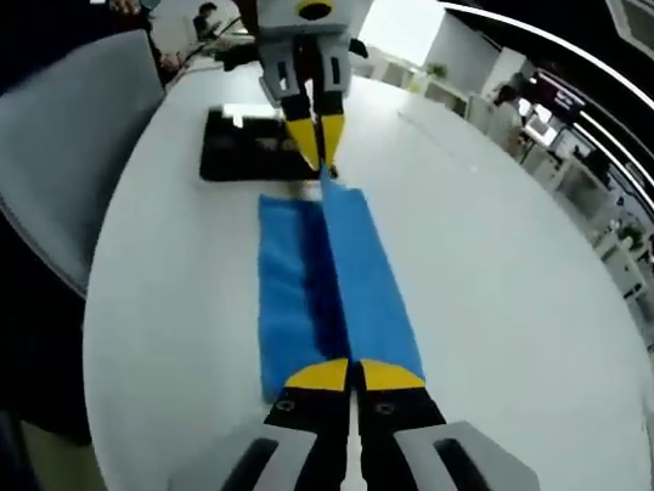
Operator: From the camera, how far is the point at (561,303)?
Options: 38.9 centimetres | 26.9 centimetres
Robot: 26.9 centimetres
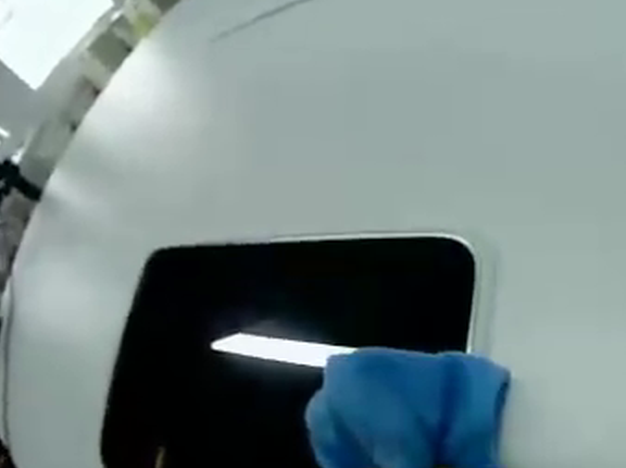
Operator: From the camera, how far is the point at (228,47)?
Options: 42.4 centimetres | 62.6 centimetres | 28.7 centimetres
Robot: 42.4 centimetres
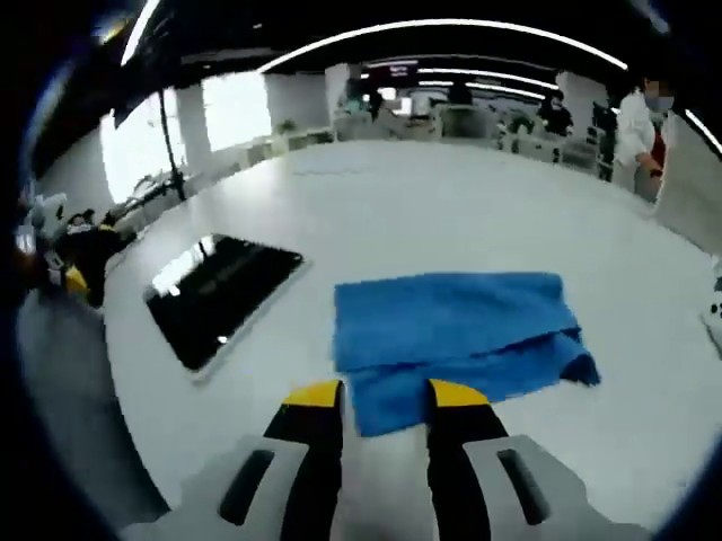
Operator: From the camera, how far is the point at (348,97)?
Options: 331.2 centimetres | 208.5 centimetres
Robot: 331.2 centimetres
